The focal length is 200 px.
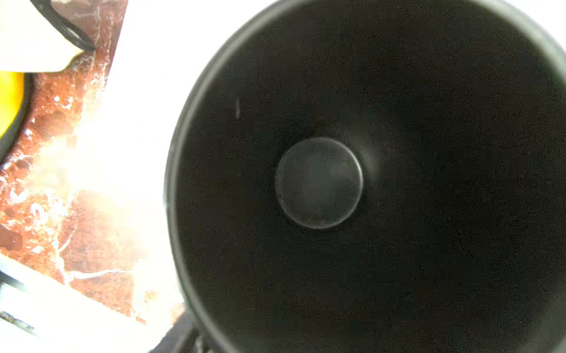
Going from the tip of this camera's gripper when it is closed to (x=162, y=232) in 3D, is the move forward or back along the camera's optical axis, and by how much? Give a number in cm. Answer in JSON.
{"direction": "forward", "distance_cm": 6.4}

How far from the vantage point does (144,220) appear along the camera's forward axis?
0.159 meters

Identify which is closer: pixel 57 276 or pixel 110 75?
pixel 110 75

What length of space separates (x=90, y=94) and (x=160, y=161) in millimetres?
81

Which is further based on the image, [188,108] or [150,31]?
[150,31]

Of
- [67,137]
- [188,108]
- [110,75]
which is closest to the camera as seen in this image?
[188,108]

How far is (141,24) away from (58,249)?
18.4 centimetres

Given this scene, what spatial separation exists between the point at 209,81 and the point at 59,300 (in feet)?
0.772

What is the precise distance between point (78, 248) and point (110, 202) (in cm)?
4.7

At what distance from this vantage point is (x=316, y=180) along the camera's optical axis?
0.138 metres

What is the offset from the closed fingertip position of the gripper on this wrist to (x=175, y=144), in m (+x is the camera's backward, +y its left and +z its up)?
(0.041, 0.026, 0.059)

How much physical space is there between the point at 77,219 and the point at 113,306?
7.3cm

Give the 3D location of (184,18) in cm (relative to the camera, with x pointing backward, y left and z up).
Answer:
(-14.9, 6.8, 11.2)

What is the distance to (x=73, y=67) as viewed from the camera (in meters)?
0.163

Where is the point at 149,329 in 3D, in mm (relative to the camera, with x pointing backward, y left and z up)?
(-160, 101, -115)

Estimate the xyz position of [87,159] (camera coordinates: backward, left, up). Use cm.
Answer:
(-16.3, 15.3, 1.4)

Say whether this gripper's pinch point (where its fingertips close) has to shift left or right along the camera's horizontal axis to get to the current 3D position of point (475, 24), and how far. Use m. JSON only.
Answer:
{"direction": "right", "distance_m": 0.051}

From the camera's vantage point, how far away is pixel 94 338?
0.166m

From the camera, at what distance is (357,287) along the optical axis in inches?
3.42

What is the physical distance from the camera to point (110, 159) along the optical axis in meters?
0.158

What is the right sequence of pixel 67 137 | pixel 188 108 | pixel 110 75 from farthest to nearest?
1. pixel 67 137
2. pixel 110 75
3. pixel 188 108

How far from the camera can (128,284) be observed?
162 millimetres

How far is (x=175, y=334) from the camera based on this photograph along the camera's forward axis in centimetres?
6.5

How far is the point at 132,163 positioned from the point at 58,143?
72 millimetres

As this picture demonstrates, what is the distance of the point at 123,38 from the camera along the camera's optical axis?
14.4 cm

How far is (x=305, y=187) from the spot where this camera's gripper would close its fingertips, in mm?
66
